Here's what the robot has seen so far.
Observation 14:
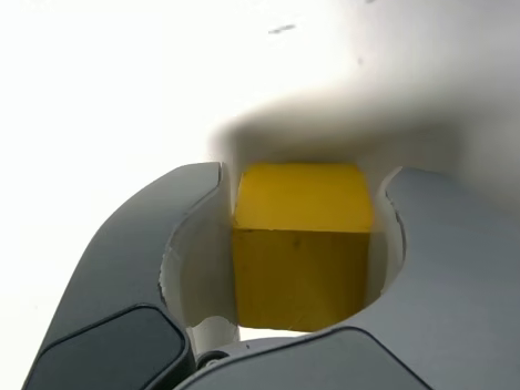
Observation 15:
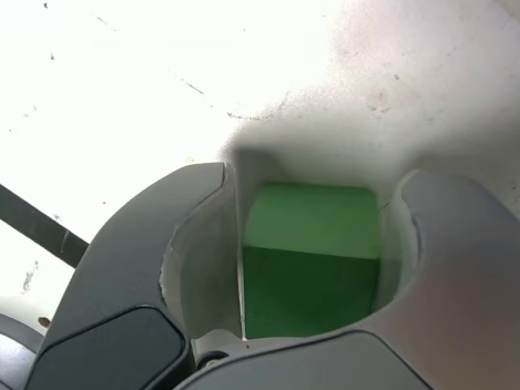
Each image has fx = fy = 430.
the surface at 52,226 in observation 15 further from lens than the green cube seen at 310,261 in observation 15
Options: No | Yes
Yes
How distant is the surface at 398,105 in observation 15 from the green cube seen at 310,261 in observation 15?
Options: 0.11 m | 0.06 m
0.06 m
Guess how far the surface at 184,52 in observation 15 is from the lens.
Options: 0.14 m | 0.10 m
0.14 m
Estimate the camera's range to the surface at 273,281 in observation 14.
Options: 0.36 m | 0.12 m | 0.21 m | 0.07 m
0.12 m
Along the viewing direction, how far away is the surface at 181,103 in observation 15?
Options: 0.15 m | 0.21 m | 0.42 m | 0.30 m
0.15 m
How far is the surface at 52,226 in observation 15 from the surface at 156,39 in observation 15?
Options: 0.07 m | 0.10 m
0.10 m
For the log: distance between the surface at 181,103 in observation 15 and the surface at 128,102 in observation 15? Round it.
0.02 m
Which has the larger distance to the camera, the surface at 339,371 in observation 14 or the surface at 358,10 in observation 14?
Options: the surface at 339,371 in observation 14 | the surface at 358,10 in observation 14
the surface at 358,10 in observation 14
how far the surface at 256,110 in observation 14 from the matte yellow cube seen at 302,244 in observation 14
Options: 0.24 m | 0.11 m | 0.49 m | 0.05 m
0.05 m
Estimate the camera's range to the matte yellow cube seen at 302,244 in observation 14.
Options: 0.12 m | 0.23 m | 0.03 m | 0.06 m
0.12 m
